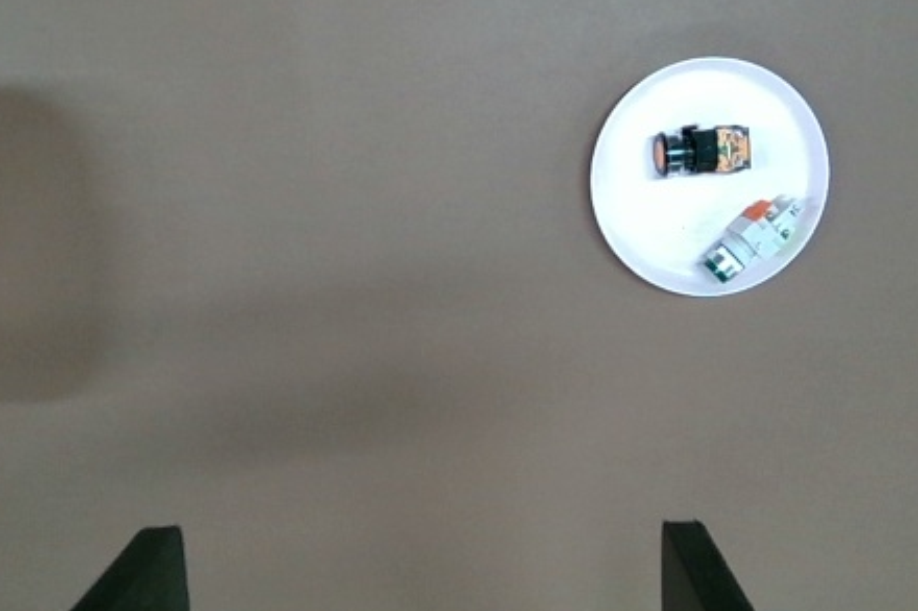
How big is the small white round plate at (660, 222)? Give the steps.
Actual size ≈ 18.6 cm
Opposite edges: (591, 177), (829, 177)
Apparent size = 829 - 591 = 238 px
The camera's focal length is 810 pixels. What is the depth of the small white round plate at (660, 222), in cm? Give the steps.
Distance from the camera = focal length * actual size / apparent size = 810 * 18.6 / 238 = 63.3 cm
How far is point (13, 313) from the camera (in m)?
0.66
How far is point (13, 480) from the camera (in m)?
0.68
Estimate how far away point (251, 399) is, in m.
0.67
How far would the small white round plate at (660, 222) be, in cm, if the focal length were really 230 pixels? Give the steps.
Distance from the camera = focal length * actual size / apparent size = 230 * 18.6 / 238 = 18.0 cm
